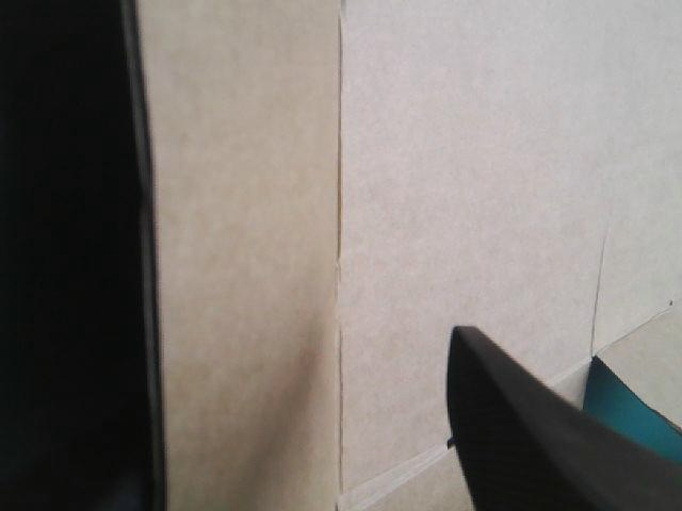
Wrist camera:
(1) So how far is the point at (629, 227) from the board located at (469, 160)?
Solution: Around 6.1 inches, point to point.
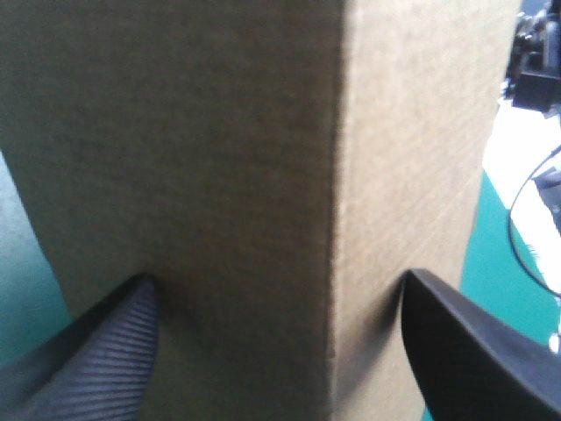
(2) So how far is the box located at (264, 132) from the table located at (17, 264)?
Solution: Around 12.8 inches, point to point.
